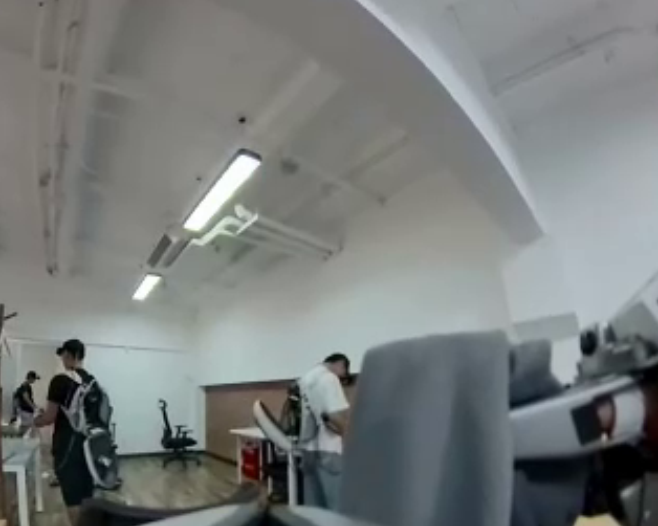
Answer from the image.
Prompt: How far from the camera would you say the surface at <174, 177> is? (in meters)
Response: About 3.207 m from the camera.

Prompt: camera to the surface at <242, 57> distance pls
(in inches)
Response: Around 86.2 in.

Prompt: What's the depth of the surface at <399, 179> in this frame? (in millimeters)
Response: The depth is 3344 mm.

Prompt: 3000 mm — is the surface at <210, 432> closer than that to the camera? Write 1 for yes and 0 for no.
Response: 0

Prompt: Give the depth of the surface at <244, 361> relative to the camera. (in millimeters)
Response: Close to 4563 mm.

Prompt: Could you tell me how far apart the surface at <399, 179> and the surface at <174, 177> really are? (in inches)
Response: It comes to 91.2 in.

